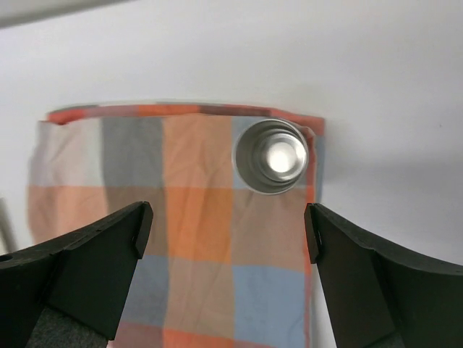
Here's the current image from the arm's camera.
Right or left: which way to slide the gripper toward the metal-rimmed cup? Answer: I'm going with right.
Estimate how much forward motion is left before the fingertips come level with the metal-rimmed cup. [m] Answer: It's 0.177 m.
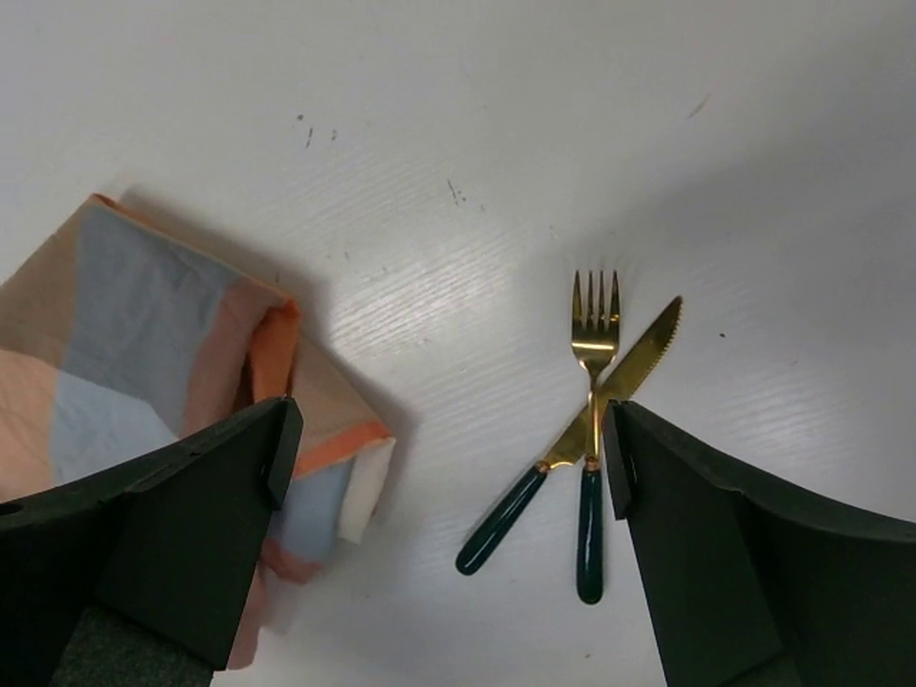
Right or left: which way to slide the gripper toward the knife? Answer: I'm going with right.
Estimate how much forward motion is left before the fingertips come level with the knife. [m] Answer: It's 0.100 m.
